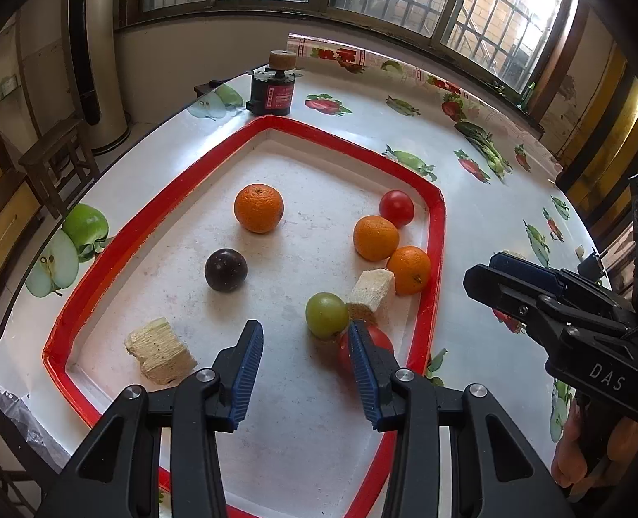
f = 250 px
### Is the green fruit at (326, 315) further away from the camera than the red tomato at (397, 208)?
nope

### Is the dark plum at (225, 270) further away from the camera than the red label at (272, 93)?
nope

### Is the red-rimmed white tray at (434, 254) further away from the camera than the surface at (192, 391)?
yep

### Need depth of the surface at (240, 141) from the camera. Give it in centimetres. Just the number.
22.0

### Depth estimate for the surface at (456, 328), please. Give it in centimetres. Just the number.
18.4

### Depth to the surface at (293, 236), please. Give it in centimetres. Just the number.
19.3

